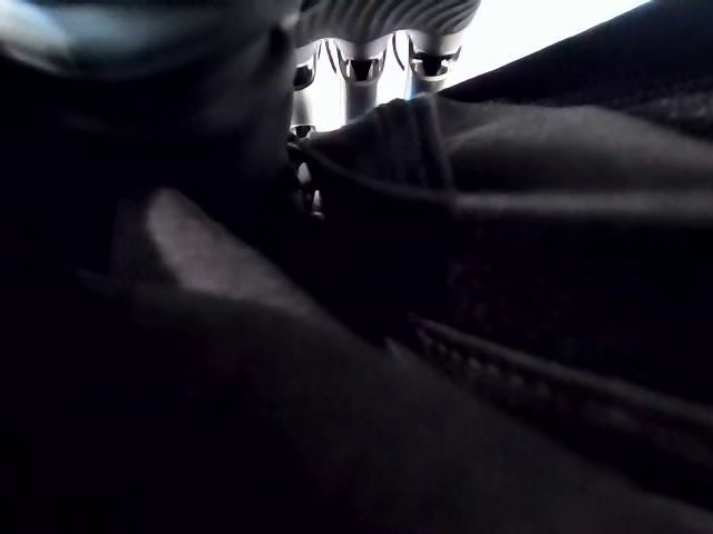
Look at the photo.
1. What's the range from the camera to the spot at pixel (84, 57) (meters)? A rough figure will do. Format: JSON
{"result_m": 0.05}
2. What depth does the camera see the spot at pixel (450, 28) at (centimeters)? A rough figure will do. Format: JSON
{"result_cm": 9}
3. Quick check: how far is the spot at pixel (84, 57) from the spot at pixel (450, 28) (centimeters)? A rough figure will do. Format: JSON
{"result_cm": 9}
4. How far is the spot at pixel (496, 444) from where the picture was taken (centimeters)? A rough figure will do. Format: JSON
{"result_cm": 4}
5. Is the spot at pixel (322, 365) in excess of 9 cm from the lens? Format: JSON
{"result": false}
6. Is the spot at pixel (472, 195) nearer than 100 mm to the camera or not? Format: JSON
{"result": true}
